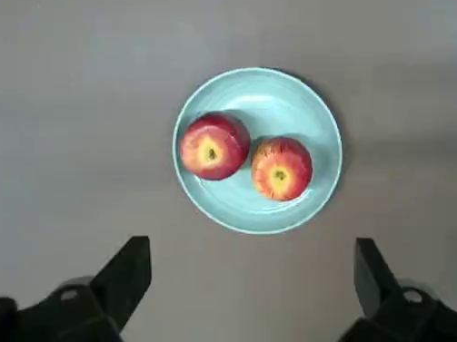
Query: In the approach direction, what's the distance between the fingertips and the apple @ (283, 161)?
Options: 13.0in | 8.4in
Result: 8.4in
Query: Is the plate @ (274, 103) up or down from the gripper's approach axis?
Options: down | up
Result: up
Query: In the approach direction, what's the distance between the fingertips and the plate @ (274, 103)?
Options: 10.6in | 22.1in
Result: 10.6in
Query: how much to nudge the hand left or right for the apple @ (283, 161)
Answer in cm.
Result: 1.5cm right
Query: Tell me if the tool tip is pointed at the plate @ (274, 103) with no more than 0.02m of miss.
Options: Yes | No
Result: No
